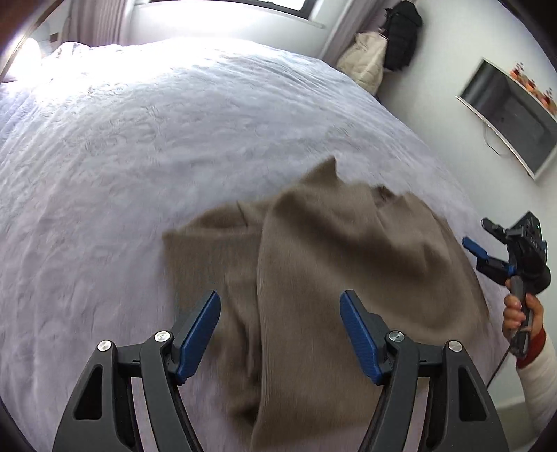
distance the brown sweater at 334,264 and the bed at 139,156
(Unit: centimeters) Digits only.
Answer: 26.8
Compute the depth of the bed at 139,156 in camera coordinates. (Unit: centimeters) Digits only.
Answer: 22.2
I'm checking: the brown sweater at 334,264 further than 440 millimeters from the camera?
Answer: No
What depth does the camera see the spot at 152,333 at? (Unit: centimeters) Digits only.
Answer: 13.6
